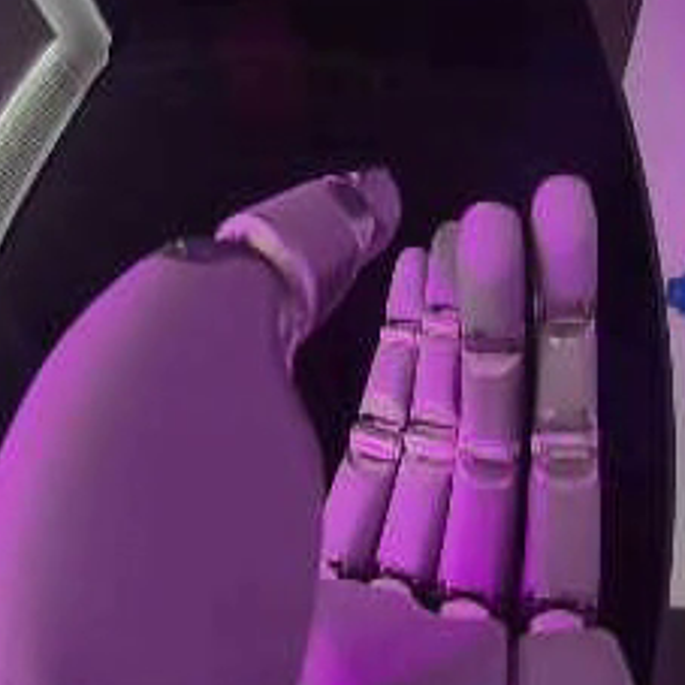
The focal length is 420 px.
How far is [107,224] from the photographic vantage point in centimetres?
90.2

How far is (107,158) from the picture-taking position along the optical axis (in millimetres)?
1005

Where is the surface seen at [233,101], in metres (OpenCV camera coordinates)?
(-0.254, -0.472, 0.894)

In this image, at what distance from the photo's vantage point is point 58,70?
1.168m

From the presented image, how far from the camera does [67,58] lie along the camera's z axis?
119.3cm

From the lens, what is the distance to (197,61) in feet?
3.319

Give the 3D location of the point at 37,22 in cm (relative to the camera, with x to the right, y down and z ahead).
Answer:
(-112.5, -99.0, 106.6)

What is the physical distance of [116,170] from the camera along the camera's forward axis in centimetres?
96.8

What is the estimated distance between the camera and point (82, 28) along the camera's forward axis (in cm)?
122.5

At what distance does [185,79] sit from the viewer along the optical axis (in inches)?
39.39

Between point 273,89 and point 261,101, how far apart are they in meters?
0.036

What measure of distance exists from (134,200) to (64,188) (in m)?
0.378

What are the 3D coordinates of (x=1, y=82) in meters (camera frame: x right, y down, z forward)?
(-1.194, -0.756, 0.997)

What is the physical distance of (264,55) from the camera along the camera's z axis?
2.985ft

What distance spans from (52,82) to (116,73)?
281mm

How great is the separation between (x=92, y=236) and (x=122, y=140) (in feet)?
0.910
